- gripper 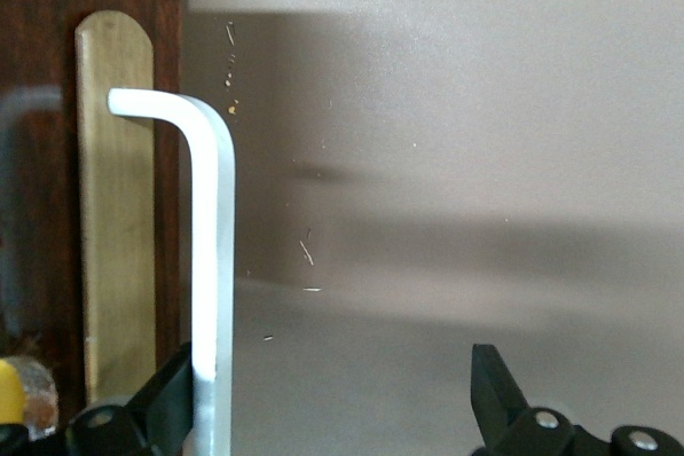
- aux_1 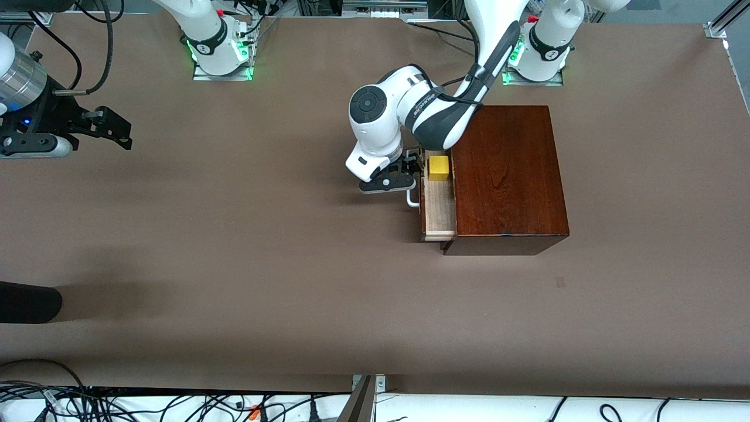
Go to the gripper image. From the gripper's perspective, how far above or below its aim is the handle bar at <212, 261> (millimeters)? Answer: Move 45 millimeters up.
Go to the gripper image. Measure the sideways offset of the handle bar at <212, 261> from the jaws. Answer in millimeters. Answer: I'd say 33 millimeters to the left.
